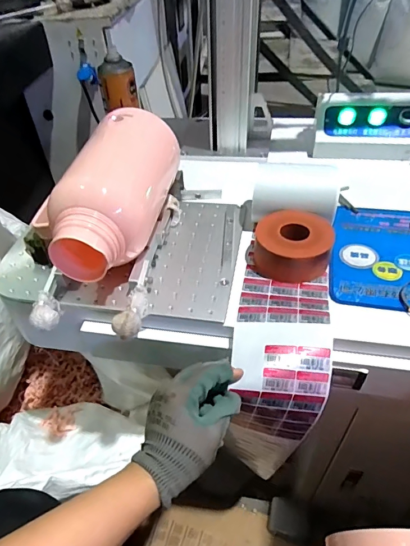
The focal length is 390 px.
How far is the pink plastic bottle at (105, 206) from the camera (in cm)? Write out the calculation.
Endpoints: (166, 123), (61, 272)
Physical size ≈ 24.3 cm
Size in the image = √((166 - 61)² + (272 - 123)²) = 182 px
Distance from the camera = focal length × physical size / size in the image = 390 × 24.3 / 182 = 52.1 cm
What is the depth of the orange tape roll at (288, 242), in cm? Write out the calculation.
Endpoints: (253, 245), (333, 245)
Physical size ≈ 10.6 cm
Size in the image = 333 - 253 = 80 px
Distance from the camera = focal length × physical size / size in the image = 390 × 10.6 / 80 = 51.7 cm
